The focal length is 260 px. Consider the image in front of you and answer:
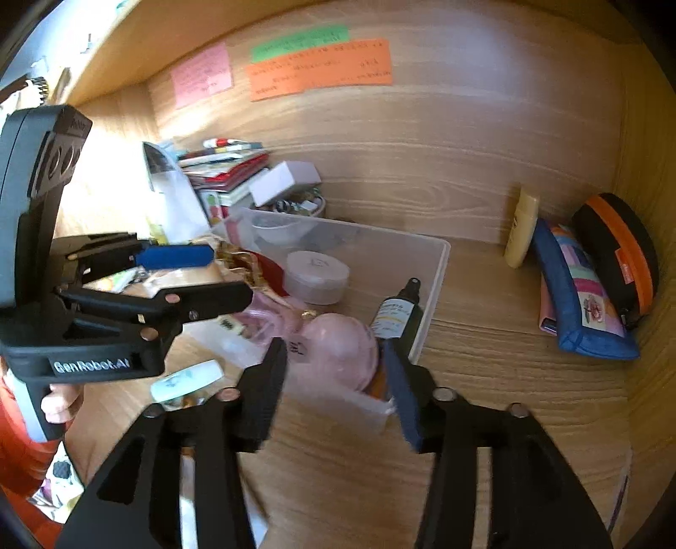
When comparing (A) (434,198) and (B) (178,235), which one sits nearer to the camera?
(A) (434,198)

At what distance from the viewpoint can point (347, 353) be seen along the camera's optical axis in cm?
16.3

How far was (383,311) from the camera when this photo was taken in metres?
0.208

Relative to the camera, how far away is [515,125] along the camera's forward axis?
209 mm

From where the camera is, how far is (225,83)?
0.293m

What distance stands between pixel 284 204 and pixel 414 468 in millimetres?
322

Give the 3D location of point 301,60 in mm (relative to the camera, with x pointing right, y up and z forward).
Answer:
(-43, 288, 247)

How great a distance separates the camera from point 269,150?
35.4 cm

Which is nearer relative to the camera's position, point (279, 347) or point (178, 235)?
point (279, 347)

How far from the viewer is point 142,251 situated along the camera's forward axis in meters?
0.137

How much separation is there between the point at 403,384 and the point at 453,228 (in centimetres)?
30.6

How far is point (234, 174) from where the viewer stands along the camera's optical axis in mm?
295

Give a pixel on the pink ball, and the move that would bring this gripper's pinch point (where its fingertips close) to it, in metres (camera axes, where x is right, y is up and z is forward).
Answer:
(338, 342), offset (0.002, -0.003, 0.037)

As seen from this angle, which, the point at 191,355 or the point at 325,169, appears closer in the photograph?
the point at 191,355

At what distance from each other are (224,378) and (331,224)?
7.29 inches

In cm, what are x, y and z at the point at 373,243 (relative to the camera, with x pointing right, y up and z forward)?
(3.8, 3.6, 25.1)

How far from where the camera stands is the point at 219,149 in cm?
32.4

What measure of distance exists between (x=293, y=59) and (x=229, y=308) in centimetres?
33.0
